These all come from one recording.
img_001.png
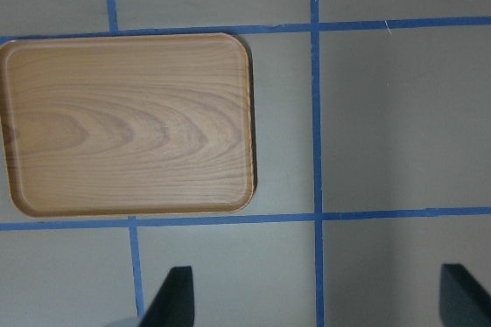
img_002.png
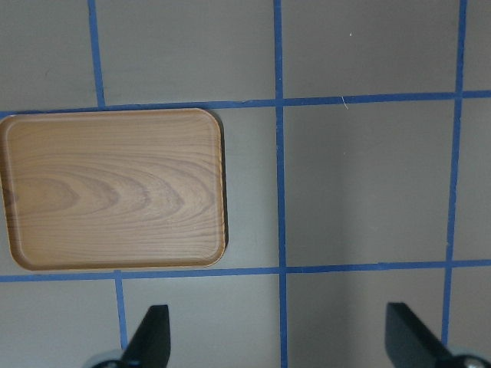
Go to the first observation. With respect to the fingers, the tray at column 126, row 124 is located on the left.
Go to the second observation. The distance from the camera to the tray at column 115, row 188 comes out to 50.0 centimetres.
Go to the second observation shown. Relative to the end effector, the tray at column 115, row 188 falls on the left.
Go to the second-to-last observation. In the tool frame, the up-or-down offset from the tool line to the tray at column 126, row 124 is 2.7 centimetres up.
